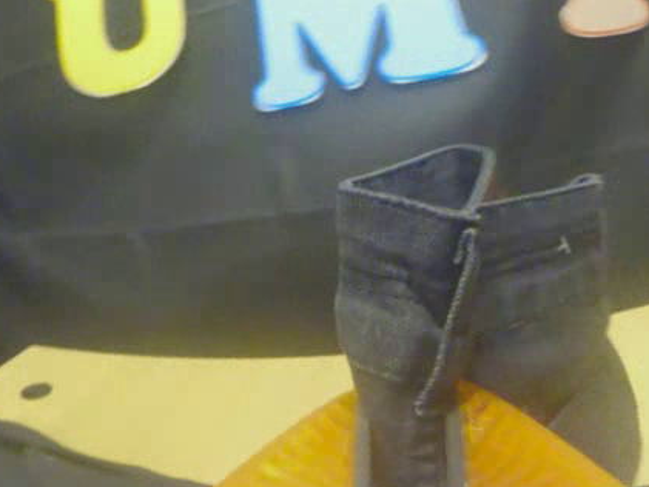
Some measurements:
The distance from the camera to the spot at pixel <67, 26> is 74.9 cm.
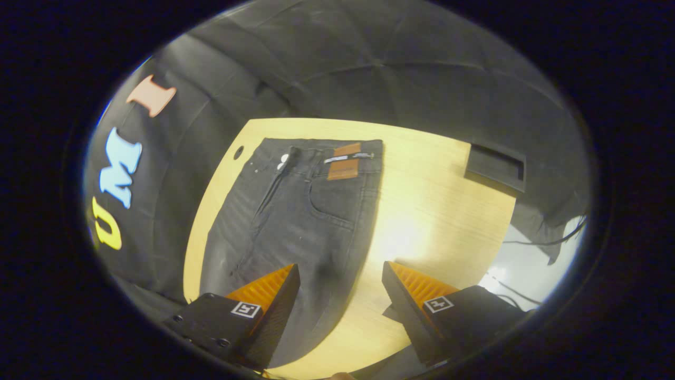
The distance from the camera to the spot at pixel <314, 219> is 20.2 cm.
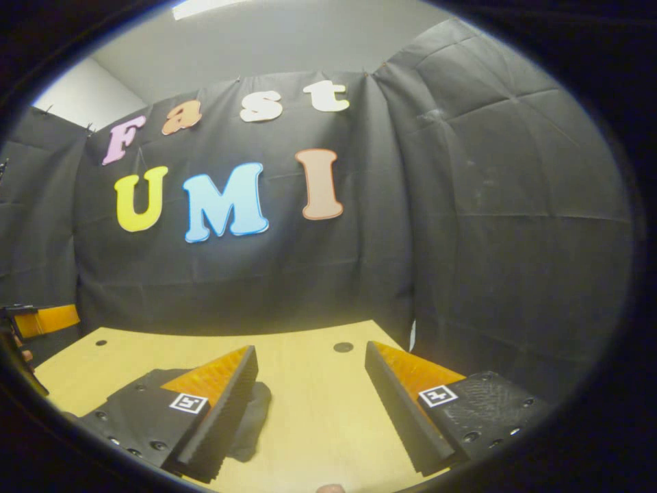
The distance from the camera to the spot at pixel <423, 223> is 78.7 cm.
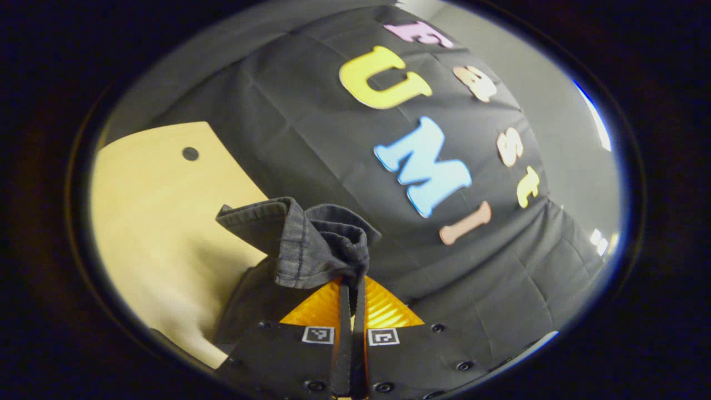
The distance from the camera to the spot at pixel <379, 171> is 73.0 cm.
